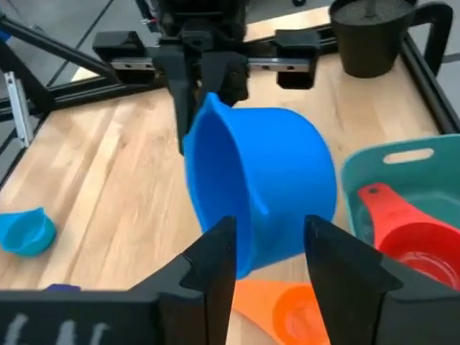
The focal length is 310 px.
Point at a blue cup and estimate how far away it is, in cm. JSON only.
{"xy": [260, 163], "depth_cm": 11.9}
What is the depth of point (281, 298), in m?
0.29
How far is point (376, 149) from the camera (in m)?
0.31
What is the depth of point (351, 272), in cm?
6.9
